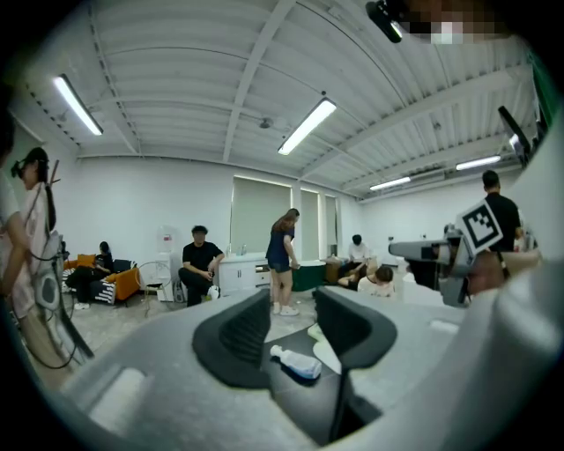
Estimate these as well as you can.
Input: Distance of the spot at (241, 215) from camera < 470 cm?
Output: yes
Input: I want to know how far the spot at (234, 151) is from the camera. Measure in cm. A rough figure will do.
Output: 243 cm
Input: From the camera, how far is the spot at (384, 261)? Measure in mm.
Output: 4151 mm
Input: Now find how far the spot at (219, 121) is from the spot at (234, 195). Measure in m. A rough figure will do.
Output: 1.55 m
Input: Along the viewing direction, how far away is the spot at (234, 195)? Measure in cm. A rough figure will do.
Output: 283 cm
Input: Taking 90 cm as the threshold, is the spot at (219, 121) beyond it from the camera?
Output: yes
